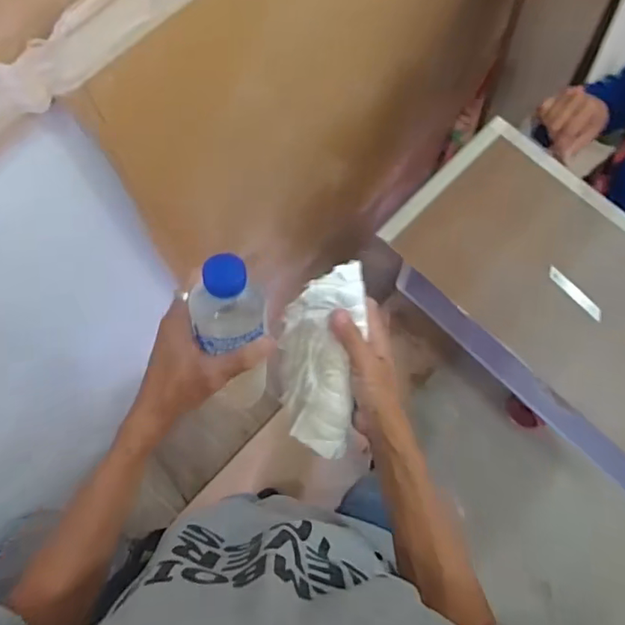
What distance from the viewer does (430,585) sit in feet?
1.664

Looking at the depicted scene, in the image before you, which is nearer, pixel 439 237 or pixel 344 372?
pixel 344 372

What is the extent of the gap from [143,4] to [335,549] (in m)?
0.470

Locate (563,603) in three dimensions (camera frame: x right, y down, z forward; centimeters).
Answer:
(67.6, 78.4, 149.2)

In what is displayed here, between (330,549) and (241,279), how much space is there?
0.843 ft

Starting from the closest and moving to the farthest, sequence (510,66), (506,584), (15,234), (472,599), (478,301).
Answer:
(472,599) < (15,234) < (478,301) < (510,66) < (506,584)

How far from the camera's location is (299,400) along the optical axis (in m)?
0.553

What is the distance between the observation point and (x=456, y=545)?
510 millimetres

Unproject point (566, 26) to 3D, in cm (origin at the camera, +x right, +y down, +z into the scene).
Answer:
(49.0, -55.2, 106.9)

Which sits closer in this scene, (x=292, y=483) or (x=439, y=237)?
(x=439, y=237)

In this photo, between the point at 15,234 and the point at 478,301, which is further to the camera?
the point at 478,301

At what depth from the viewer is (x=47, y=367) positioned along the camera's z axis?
951 millimetres

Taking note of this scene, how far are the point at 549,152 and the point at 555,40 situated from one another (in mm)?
324

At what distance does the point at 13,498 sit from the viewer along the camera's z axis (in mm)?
951

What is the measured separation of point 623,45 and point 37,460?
6.489 feet

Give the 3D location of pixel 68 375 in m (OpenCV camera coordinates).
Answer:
(-0.431, 0.111, 0.977)

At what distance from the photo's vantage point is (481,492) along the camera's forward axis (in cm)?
154.1

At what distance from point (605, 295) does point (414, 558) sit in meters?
0.568

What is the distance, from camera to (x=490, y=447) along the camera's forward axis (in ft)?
5.006

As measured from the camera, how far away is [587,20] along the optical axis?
1117 mm

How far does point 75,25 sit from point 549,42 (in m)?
0.984

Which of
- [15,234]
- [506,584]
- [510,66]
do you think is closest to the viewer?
[15,234]

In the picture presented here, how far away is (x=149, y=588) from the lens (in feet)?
1.114
